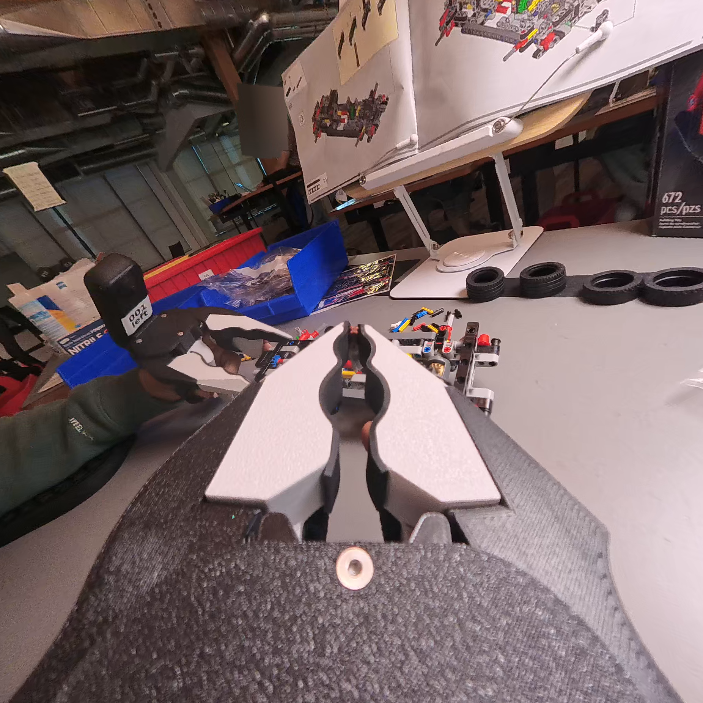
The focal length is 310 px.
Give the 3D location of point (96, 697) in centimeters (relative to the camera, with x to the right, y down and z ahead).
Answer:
(-3.1, 4.3, 3.8)

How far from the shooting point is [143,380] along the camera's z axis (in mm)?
367

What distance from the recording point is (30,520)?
0.339m

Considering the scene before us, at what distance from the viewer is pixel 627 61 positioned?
0.798 feet

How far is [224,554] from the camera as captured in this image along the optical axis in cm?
5.1

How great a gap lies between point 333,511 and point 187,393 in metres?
0.225

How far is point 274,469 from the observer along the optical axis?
6.9 centimetres

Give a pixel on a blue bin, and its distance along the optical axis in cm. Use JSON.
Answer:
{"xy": [296, 272], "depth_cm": 52.1}

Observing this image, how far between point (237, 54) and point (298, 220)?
7.673 ft

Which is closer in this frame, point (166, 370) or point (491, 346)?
point (491, 346)

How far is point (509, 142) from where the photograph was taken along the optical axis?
0.318 metres

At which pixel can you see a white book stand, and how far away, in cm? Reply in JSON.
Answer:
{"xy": [465, 254], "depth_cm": 47.2}

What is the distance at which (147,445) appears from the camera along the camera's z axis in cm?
39.7

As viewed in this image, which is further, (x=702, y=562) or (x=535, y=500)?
(x=702, y=562)

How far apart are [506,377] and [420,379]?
190 mm

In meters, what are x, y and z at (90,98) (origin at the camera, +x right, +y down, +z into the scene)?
(-3.532, -3.437, 4.253)

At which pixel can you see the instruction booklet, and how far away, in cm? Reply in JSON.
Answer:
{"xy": [465, 68], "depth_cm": 31.5}

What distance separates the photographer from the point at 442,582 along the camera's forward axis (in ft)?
0.155

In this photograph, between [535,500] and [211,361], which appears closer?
[535,500]

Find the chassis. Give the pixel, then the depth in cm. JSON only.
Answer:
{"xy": [457, 356], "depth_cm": 23.2}

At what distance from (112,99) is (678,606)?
657.8cm
